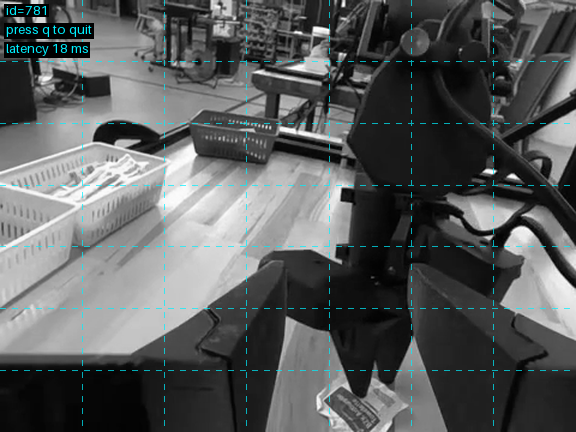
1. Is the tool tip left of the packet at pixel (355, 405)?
Yes.
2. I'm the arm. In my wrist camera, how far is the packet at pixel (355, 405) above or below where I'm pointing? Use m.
0.162 down
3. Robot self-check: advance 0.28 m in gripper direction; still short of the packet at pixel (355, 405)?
No.
